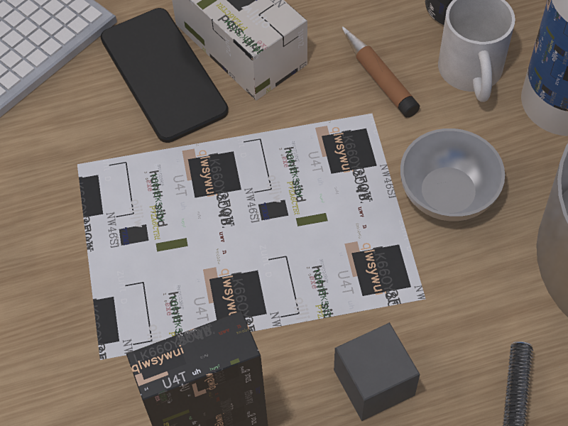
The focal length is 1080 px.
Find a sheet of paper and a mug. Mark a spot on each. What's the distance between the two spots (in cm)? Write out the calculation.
Sheet of paper: at (244, 233), depth ≈ 102.1 cm
Mug: at (472, 57), depth ≈ 105.0 cm
Difference across the image ≈ 27.8 cm
Depth difference = 105.0 - 102.1 = 2.9 cm
Total distance = √(difference across the image² + depth difference²) = √(27.8² + 2.9²) = 28.0 cm
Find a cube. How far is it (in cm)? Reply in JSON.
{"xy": [375, 371], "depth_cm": 89.3}
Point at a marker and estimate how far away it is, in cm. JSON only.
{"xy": [383, 76], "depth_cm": 108.7}
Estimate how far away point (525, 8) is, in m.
1.15
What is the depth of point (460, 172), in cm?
104.4
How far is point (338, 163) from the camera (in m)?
1.06
